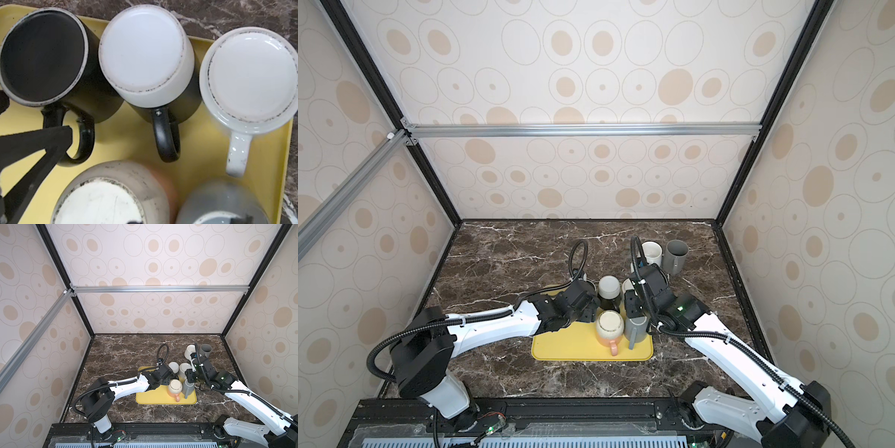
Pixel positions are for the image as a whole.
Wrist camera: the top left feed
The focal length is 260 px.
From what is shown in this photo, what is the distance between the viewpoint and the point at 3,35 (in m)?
0.357

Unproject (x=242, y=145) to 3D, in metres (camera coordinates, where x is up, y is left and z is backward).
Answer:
(-0.024, -0.074, -0.200)

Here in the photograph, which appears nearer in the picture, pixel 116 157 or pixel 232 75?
pixel 232 75

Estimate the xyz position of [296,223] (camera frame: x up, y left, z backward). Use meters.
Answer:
(-0.099, -0.141, -0.244)

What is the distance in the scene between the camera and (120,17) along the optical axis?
0.204 m

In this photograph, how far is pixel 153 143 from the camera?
0.288 metres

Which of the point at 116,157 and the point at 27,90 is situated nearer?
the point at 27,90

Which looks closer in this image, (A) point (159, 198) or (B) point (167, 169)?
(A) point (159, 198)

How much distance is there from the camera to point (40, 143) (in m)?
0.181

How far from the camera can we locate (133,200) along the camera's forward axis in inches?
7.45

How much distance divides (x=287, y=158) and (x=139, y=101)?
15.2 centimetres

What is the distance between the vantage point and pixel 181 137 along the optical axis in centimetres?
28.1

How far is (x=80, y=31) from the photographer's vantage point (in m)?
0.218

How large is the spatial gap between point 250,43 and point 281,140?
10.8 cm

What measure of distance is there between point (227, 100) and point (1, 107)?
0.187 metres

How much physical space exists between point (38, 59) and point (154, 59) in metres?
0.099

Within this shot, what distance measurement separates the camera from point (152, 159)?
0.286 meters
